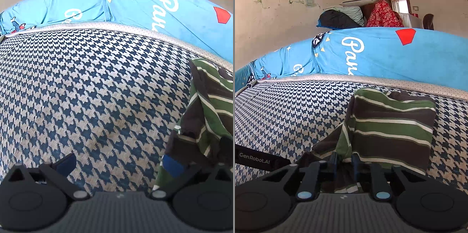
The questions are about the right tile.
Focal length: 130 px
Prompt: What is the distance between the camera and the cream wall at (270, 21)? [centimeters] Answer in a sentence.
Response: The distance from the camera to the cream wall at (270, 21) is 99.9 centimeters.

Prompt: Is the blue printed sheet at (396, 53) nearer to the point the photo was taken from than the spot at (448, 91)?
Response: no

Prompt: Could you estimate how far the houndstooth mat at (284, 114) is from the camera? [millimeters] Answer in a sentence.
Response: The houndstooth mat at (284, 114) is at a depth of 340 millimeters.

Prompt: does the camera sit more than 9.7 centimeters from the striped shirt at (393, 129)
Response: yes

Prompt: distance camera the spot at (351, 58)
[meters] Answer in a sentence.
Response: Seen from the camera, the spot at (351, 58) lies at a depth of 0.415 meters.

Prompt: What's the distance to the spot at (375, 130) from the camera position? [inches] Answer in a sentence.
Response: In camera coordinates, the spot at (375, 130) has a depth of 8.3 inches.

